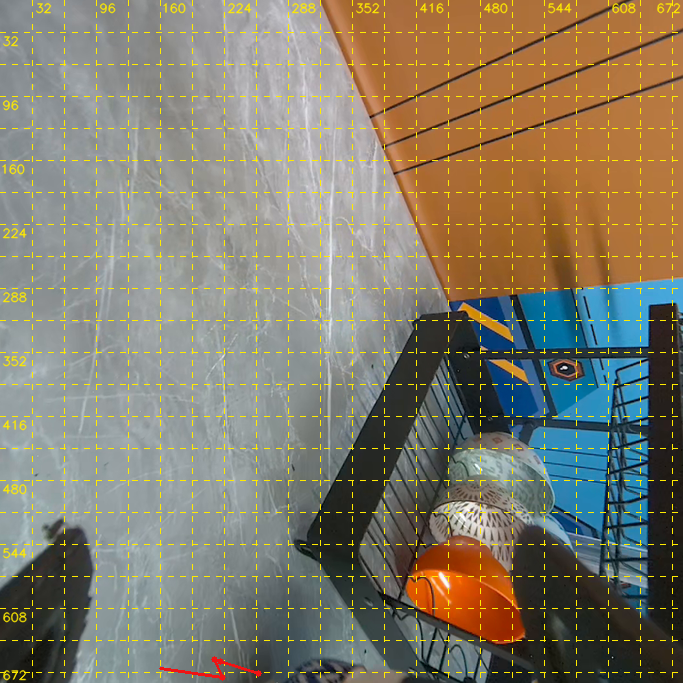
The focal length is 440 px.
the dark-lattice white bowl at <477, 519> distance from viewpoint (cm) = 45.8
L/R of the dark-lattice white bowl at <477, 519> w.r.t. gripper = right
